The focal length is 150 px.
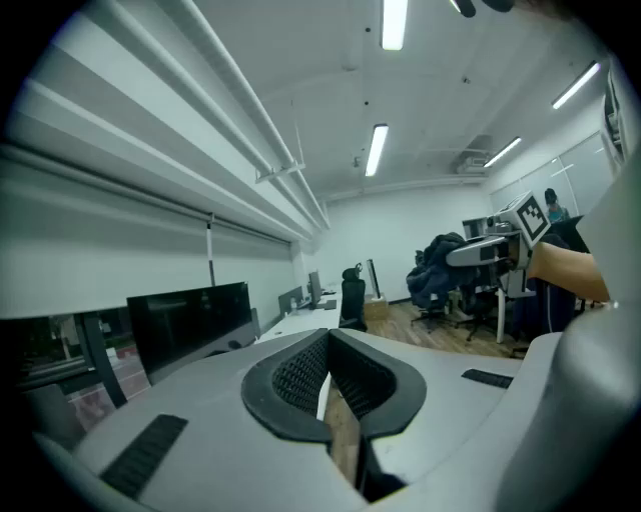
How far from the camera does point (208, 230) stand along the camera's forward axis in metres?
1.069

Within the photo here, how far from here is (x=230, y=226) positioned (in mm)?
1321

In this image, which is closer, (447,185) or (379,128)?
(379,128)

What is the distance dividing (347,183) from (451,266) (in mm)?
3879

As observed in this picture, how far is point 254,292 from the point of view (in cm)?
156.3

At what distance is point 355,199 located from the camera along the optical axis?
3695 millimetres

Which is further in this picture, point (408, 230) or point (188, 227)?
point (408, 230)

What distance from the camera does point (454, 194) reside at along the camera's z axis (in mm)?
3332

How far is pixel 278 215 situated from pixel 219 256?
3.382 feet

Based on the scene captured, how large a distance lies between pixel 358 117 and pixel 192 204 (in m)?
2.554

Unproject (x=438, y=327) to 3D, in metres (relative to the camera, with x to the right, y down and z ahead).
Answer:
(1.821, 1.168, 1.980)

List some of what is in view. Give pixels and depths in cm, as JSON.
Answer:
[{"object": "monitor", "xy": [190, 326], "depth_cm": 43.9}]

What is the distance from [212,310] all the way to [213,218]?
87.1 cm

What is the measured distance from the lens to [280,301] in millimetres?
1529

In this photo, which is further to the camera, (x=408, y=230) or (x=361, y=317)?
(x=408, y=230)

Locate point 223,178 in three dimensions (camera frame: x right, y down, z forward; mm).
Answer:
(-806, -614, 995)

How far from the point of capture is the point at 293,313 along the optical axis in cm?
166.0

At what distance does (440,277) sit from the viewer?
21.0 cm
